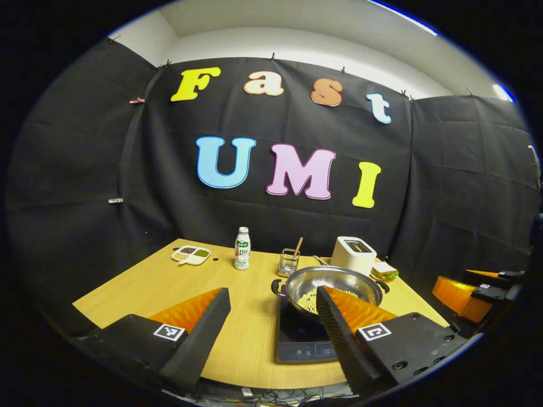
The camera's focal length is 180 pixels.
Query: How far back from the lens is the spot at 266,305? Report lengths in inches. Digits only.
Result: 19.0
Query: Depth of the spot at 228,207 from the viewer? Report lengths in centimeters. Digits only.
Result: 98.2
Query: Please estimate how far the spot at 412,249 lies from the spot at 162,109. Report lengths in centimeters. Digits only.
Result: 199.2
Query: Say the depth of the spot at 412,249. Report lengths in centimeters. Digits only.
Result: 96.0
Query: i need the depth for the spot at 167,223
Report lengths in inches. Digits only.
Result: 37.5
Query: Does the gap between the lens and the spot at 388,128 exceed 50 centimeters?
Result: yes
